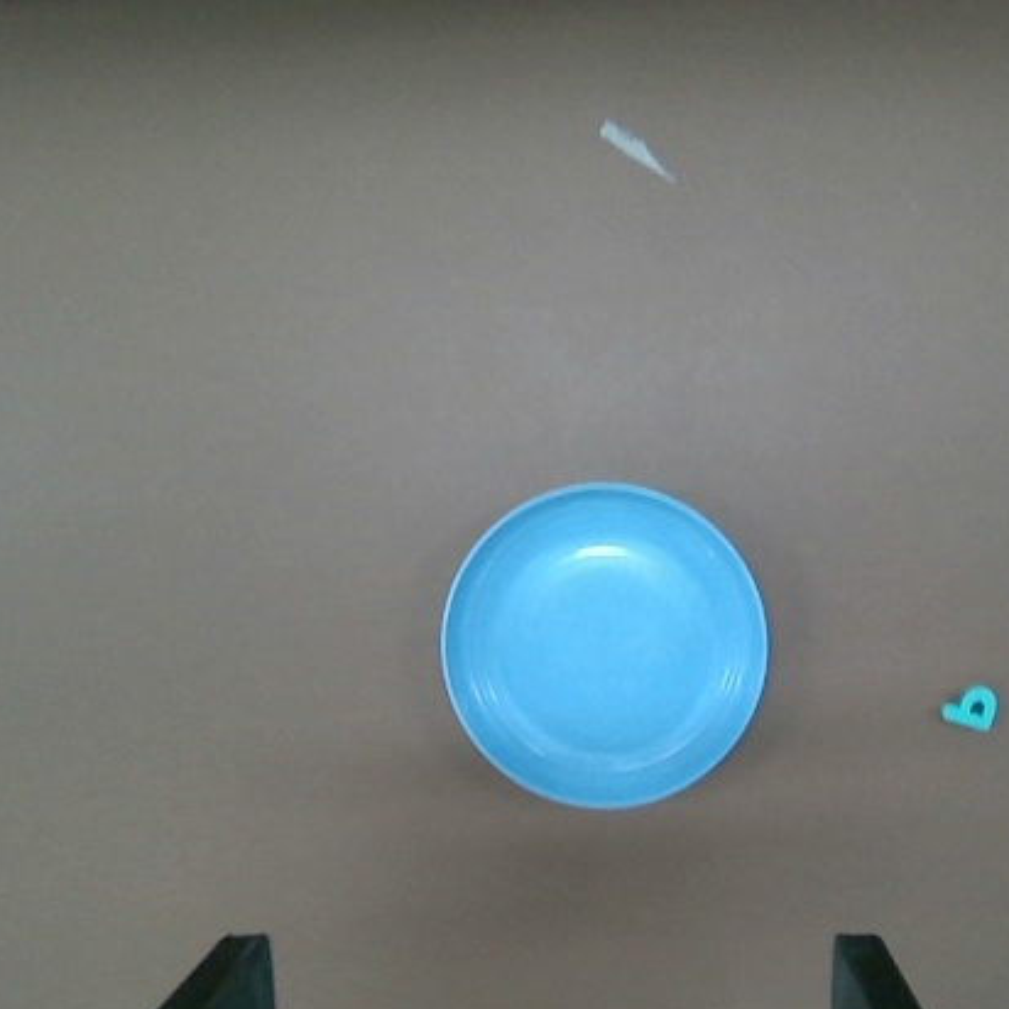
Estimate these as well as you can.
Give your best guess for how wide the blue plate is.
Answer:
From the image, the width of the blue plate is estimated at 19.8 centimetres.
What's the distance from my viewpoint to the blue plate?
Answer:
The range from the camera to the blue plate is 59.5 centimetres.
